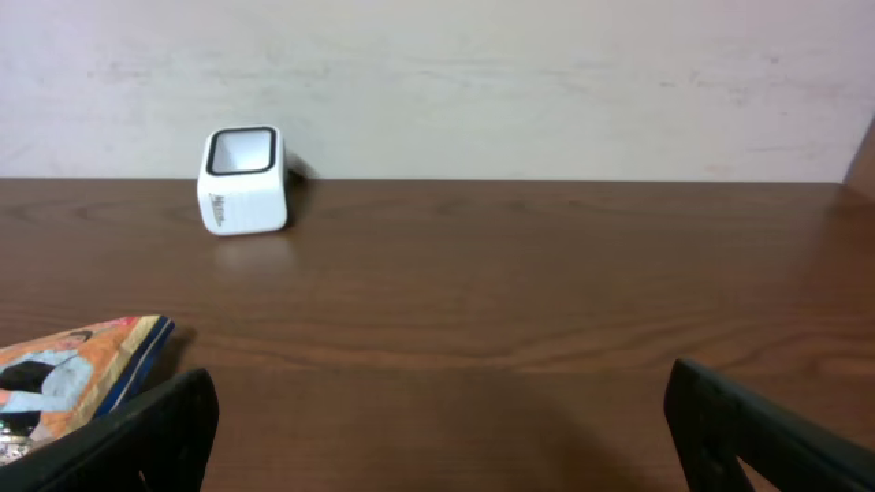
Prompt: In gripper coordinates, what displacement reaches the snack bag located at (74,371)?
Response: Left 8.0 inches; down 3.8 inches; forward 4.8 inches.

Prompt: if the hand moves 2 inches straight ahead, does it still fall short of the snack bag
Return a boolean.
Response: True

